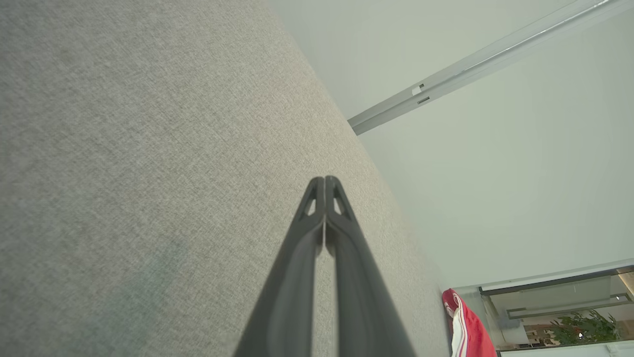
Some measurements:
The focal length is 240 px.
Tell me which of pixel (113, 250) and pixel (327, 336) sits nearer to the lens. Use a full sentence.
Of pixel (113, 250) and pixel (327, 336), the camera is closer to pixel (113, 250).
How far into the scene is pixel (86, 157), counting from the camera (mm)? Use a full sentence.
Relative to the camera, pixel (86, 157) sits at a depth of 118 mm.
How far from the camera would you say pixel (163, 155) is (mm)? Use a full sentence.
Relative to the camera, pixel (163, 155) sits at a depth of 148 mm.
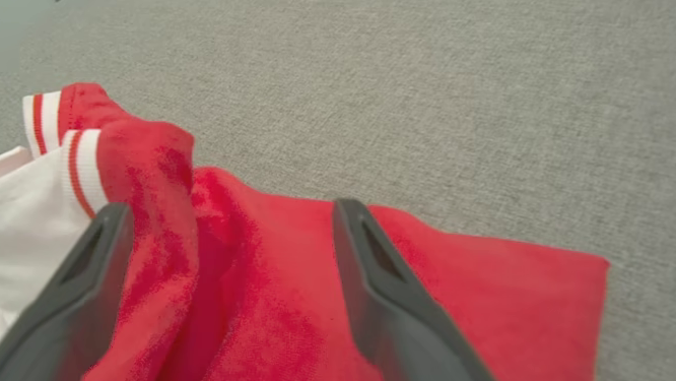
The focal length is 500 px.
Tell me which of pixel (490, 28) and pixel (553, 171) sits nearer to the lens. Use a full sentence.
Of pixel (490, 28) and pixel (553, 171), the camera is closer to pixel (553, 171).
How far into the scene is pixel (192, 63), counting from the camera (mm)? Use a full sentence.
Relative to the camera, pixel (192, 63) sits at a depth of 307 mm.
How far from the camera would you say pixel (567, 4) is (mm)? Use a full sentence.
Relative to the camera, pixel (567, 4) sits at a depth of 286 mm.
